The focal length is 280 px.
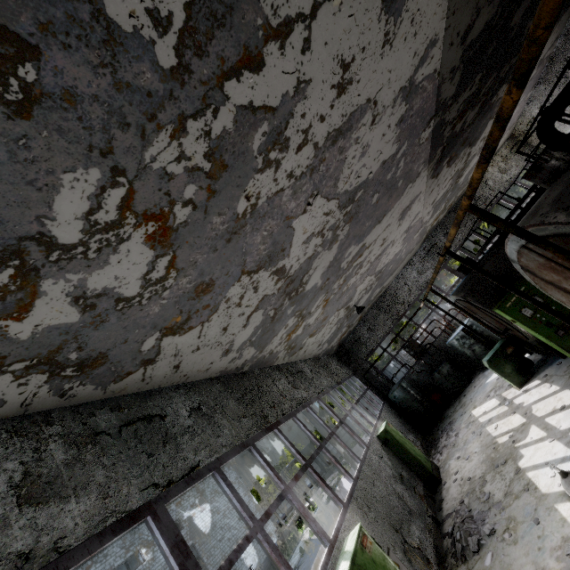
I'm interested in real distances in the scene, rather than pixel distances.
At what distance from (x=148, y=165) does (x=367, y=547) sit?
6952 mm

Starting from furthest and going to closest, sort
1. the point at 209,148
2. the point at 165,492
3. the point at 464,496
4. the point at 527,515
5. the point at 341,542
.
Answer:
1. the point at 464,496
2. the point at 527,515
3. the point at 341,542
4. the point at 165,492
5. the point at 209,148

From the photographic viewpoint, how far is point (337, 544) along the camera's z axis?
5.37 metres

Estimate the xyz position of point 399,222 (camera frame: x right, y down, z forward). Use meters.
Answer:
(4.63, -2.54, 11.53)

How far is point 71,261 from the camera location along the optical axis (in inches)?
119

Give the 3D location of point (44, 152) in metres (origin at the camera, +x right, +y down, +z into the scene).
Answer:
(-1.98, -1.09, 2.34)

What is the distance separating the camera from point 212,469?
5.03m

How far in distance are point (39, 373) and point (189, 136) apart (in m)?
3.45

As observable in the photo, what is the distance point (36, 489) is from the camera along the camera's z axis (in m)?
3.21

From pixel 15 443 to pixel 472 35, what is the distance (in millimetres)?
11062

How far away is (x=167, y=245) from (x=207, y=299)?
5.34ft

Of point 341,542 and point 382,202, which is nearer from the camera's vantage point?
point 341,542

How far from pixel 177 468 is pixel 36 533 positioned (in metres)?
1.89

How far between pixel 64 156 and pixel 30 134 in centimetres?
26

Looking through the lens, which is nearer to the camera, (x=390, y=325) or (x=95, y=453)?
(x=95, y=453)

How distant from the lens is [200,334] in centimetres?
577

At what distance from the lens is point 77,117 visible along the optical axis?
7.72 feet

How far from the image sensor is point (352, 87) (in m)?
4.58

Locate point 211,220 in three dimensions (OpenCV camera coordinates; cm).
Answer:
(-106, -93, 412)

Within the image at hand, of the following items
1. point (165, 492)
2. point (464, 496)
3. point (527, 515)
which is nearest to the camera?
point (165, 492)

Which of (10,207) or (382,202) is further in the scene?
(382,202)

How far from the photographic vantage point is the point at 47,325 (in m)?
3.27

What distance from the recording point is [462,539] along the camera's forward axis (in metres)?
6.84
